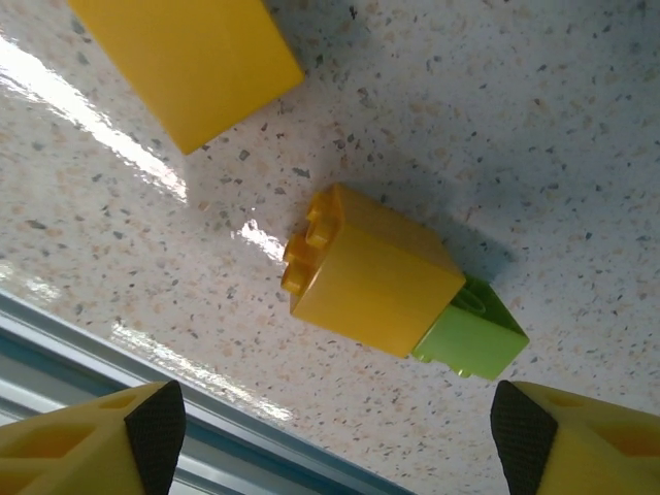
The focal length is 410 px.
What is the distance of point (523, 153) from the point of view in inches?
4.94

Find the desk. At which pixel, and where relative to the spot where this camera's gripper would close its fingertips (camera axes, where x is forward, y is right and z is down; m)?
[576,156], offset (0.034, 0.076, -0.065)

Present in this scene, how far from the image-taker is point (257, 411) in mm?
173

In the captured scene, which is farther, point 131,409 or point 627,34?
point 627,34

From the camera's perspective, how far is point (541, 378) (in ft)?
0.574

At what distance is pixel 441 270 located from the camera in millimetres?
107

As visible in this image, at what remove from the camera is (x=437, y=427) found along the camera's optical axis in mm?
186

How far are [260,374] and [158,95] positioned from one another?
115mm

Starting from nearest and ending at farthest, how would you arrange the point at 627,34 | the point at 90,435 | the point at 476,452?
the point at 90,435, the point at 627,34, the point at 476,452

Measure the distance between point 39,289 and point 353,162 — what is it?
0.115 metres

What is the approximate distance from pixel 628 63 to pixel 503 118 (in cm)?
3.7

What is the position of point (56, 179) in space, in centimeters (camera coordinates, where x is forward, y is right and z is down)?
(12.0, -8.3, -2.2)

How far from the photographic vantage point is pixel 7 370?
0.515ft

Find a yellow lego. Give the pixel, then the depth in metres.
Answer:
(371, 279), 0.107 metres

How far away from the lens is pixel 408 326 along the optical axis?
11.5 cm

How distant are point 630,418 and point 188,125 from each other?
0.331 feet

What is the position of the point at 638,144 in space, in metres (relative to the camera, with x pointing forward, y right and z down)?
(0.126, 0.097, -0.034)

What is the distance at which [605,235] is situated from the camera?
5.58 inches

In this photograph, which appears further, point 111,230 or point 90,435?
point 111,230
